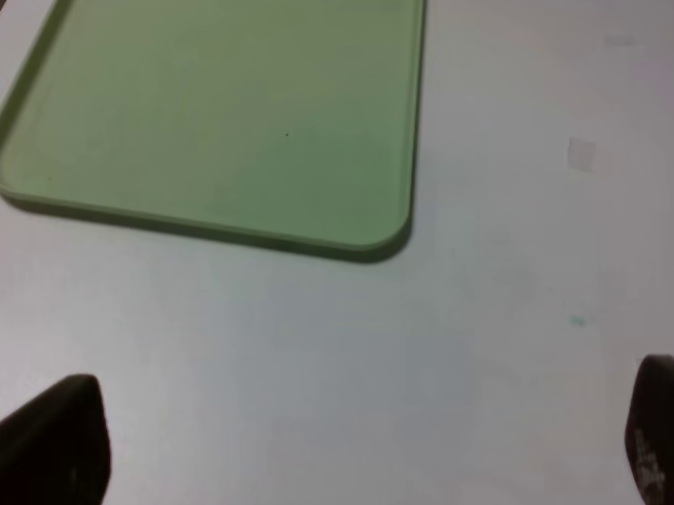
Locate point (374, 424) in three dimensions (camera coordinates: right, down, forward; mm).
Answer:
(20, 91, 351)

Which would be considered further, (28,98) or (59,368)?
(28,98)

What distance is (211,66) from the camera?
46.4cm

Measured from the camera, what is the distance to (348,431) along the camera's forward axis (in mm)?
347

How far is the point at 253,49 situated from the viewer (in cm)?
47.8

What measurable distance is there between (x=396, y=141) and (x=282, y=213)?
98 millimetres

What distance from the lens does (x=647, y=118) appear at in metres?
0.489

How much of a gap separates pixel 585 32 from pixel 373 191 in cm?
24.8

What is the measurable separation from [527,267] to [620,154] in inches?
4.96

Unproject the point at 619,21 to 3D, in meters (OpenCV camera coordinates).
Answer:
(0.232, -0.190, 0.544)

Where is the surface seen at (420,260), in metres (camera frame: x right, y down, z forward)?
(0.052, 0.005, 0.405)

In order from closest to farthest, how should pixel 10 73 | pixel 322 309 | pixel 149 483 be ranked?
pixel 149 483, pixel 322 309, pixel 10 73

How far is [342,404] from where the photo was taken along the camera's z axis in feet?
1.162

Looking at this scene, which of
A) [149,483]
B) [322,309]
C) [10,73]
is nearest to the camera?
[149,483]

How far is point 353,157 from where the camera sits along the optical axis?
0.437m

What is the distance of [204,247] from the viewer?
39.3 centimetres

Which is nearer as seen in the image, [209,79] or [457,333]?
[457,333]

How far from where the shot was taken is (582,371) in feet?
1.245

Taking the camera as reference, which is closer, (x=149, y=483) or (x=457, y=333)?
(x=149, y=483)

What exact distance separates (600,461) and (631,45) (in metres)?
0.341

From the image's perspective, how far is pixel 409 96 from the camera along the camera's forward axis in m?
0.468

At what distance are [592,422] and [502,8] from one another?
339 millimetres

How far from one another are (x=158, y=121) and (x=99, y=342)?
157 millimetres
